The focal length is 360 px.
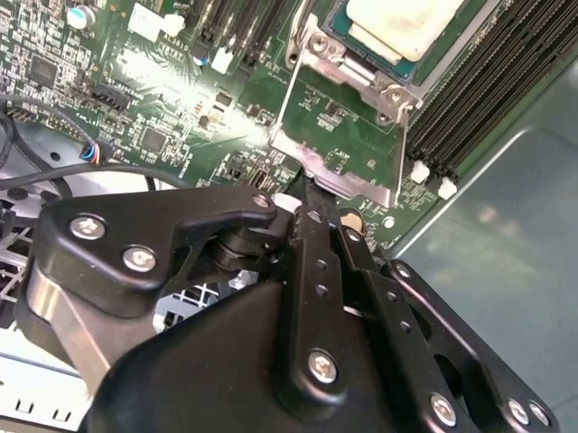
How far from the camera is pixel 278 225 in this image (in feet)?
0.408

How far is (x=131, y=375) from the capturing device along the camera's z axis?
0.175ft

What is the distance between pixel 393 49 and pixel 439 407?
0.490ft

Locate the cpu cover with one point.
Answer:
(351, 180)

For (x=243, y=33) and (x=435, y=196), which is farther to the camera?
(x=435, y=196)

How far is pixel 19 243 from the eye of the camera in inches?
7.87

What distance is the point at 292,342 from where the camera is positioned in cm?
6.5

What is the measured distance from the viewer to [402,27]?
158 millimetres

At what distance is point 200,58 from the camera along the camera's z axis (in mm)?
159

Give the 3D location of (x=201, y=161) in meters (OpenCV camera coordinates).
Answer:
(-0.048, -0.030, 0.202)

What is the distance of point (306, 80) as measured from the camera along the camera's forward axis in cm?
17.7

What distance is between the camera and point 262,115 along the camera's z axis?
0.187 metres

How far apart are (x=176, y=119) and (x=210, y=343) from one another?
15.0 cm

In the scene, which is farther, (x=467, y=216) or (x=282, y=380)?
(x=467, y=216)

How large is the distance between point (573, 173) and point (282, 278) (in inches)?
5.81

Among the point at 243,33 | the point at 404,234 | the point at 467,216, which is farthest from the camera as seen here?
the point at 404,234

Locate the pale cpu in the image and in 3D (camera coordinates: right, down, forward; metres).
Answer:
[406,23], at (0.053, -0.085, 0.157)

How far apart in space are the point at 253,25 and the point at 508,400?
0.165 m

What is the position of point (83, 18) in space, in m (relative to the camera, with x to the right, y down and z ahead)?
(-0.088, -0.085, 0.153)

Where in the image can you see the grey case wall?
(515, 253)
